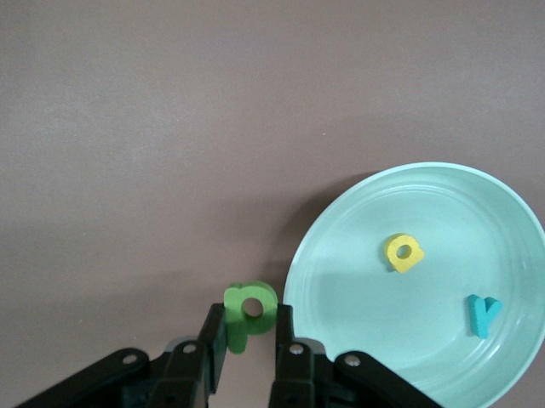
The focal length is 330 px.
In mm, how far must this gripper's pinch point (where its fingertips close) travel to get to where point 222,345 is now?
22

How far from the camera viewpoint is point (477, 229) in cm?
24.7

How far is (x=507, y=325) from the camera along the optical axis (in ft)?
0.832

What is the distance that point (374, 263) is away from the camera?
0.802 ft

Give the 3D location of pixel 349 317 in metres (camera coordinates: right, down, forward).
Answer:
(0.057, 0.085, 0.248)

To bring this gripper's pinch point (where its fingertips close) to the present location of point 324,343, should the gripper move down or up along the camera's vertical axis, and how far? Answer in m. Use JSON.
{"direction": "down", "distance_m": 0.044}

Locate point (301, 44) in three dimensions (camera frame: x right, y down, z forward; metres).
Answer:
(0.018, -0.111, 0.227)

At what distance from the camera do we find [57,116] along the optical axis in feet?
0.724

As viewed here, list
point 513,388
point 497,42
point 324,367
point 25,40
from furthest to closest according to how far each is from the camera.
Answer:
point 513,388 > point 497,42 > point 25,40 > point 324,367

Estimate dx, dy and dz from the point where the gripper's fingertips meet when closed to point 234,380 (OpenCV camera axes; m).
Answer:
(-0.020, 0.076, 0.090)

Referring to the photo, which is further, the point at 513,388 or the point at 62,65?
the point at 513,388

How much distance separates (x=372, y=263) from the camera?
244 mm

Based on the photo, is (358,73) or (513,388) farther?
(513,388)

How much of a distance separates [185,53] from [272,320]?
181 mm

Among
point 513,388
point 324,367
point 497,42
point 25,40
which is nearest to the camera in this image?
point 324,367

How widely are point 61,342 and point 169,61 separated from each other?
0.217 meters

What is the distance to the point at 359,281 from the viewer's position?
245 millimetres

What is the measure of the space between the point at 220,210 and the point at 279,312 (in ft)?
0.352

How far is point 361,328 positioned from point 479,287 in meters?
0.098

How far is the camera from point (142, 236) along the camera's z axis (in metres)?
0.235

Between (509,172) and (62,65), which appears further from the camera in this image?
(509,172)

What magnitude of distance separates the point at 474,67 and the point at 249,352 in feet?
0.886

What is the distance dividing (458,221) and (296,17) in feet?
0.617

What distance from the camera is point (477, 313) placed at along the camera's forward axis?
0.252 metres

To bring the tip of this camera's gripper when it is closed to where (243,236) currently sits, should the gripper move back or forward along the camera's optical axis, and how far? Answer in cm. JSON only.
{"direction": "forward", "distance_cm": 7.6}

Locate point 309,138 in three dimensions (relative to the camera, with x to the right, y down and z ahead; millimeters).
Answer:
(25, -47, 235)

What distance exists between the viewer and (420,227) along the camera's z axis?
244mm
